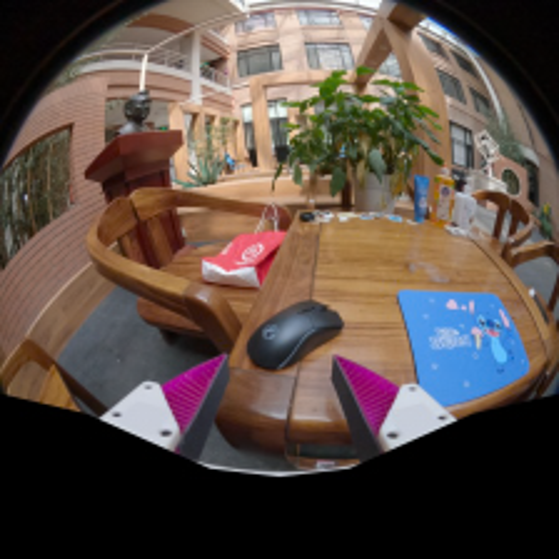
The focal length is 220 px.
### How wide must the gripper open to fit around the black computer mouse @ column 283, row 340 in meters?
0.054 metres

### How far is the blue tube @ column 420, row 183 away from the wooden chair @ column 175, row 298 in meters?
0.752 metres

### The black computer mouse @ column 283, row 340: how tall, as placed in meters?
0.034 metres

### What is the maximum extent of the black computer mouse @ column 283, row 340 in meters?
0.107 metres

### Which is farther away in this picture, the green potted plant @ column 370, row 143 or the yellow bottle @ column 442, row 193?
The green potted plant

